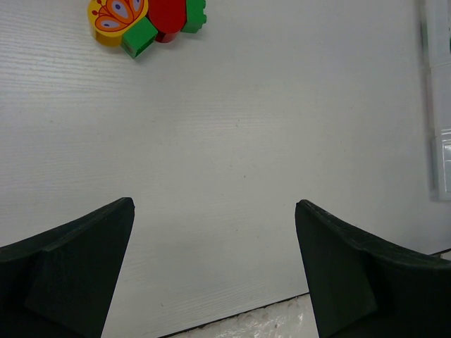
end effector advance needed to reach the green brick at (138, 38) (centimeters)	19.7
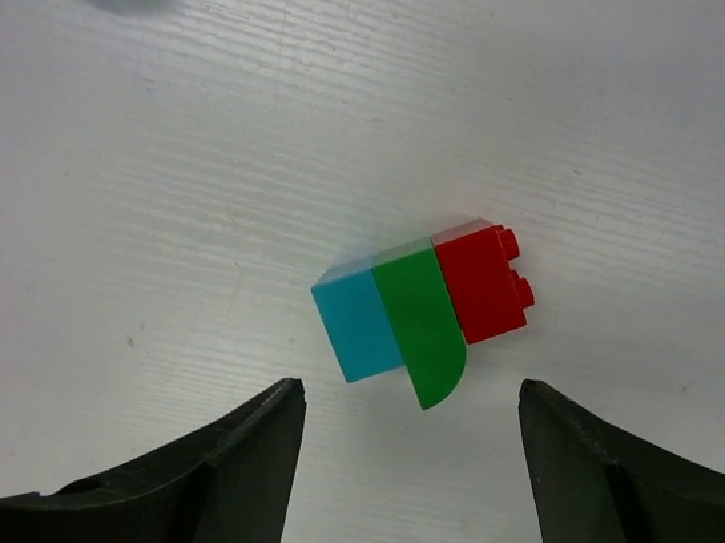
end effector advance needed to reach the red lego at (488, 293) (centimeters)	2.3
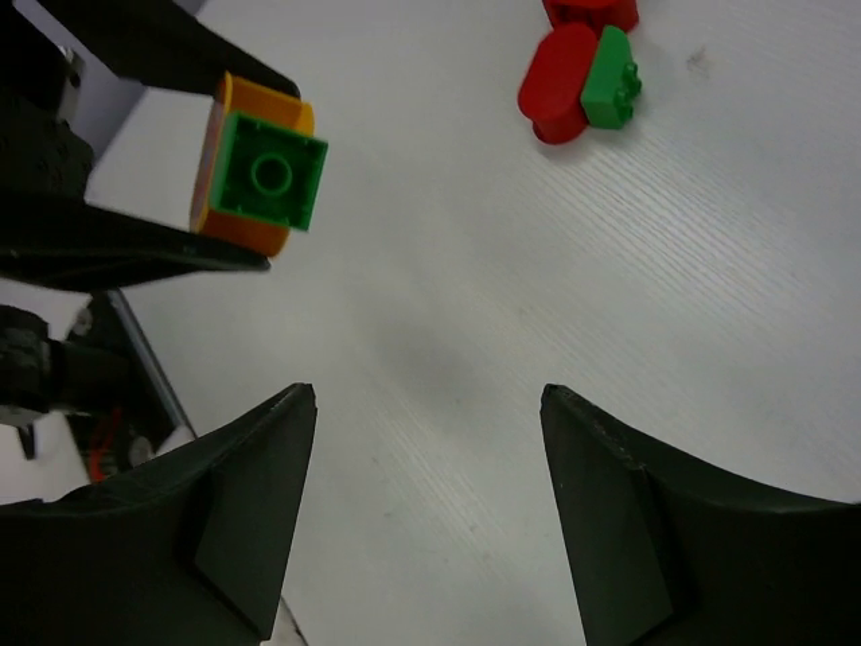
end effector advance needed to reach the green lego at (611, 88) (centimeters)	21.1
